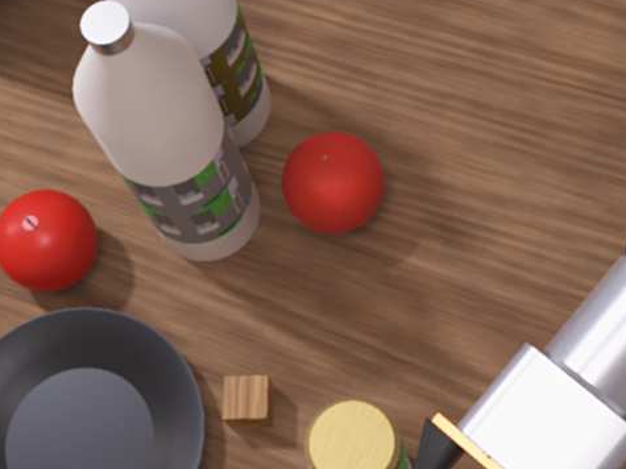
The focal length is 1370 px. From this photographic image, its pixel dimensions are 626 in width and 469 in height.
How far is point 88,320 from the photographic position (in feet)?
3.602

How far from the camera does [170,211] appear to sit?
3.363 feet

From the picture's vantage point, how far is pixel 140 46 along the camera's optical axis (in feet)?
2.869

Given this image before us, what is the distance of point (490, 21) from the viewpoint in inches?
46.04

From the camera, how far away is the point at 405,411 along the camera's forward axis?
1056 millimetres

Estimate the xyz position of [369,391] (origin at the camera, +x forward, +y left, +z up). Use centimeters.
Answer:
(106.5, -4.4, -12.3)

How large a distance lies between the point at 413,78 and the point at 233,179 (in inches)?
8.25

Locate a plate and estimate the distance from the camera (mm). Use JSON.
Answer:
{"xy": [73, 436], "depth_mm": 1081}

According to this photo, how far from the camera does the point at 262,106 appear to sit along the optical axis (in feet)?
3.748

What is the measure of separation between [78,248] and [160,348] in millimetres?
102

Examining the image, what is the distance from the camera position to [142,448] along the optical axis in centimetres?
107.0

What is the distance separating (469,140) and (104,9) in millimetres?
383

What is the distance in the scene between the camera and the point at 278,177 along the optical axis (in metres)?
1.143

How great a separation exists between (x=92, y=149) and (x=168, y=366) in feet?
0.708

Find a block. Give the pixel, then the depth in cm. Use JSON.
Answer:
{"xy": [248, 402], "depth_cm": 104.1}

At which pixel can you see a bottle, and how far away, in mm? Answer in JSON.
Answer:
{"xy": [165, 133], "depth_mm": 912}

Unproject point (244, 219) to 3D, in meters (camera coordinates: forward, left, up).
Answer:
(1.095, 0.055, 0.012)

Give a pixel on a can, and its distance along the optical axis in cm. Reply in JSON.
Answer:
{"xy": [357, 457], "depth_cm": 92.4}
